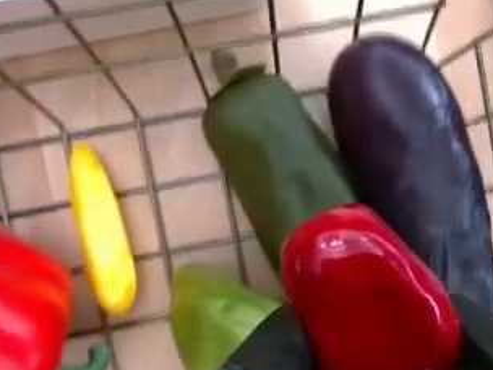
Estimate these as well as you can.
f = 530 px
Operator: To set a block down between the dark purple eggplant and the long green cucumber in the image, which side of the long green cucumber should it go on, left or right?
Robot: right
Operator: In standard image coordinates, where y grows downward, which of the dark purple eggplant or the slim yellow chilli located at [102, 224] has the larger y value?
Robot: the slim yellow chilli
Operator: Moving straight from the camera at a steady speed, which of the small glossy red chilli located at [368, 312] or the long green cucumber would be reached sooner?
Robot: the small glossy red chilli
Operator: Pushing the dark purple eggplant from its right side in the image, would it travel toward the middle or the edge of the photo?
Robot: the middle
